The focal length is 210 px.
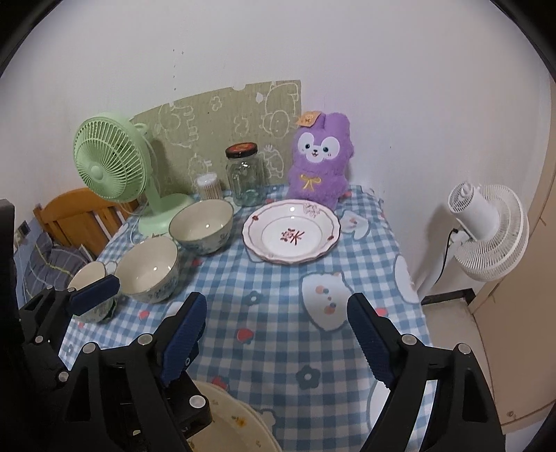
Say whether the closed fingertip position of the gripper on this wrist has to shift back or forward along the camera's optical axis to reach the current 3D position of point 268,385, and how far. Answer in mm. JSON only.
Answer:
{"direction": "forward", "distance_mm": 83}

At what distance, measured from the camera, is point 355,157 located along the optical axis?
1.604 ft

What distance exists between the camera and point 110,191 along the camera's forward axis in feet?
1.111

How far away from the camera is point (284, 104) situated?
0.420m

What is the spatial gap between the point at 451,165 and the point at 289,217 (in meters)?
0.525

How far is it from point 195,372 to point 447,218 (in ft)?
2.698

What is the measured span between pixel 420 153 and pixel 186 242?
1.967 feet

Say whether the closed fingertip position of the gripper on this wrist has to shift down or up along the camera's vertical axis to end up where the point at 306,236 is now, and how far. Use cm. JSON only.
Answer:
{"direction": "up", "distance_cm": 4.1}

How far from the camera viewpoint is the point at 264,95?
408 mm

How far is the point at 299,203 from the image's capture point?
44.0 centimetres

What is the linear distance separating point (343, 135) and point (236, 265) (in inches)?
12.99

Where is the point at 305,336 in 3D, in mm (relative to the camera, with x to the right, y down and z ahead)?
(39, 127, 259)

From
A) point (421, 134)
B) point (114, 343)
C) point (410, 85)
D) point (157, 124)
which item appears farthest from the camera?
point (157, 124)

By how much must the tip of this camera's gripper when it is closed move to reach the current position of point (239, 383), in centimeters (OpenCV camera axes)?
(-4.6, 14.0, 8.7)

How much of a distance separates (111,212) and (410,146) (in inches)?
39.29

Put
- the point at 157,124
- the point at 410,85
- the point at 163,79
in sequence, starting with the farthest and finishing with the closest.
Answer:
the point at 157,124, the point at 163,79, the point at 410,85

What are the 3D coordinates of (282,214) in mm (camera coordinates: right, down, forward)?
(13, -52, 442)

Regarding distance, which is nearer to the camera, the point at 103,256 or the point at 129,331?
the point at 129,331

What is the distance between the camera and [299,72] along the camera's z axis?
1.196 ft

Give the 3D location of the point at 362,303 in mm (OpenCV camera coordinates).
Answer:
(43, 32, 97)

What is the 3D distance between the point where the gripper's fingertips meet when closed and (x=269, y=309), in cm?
17.9

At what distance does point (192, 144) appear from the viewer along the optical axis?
0.494 metres

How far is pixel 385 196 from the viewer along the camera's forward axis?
55.2cm

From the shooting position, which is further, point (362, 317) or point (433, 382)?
point (433, 382)

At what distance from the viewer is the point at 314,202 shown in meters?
0.432

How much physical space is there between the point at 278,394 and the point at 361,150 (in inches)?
20.94

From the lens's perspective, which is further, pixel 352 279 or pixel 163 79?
pixel 163 79
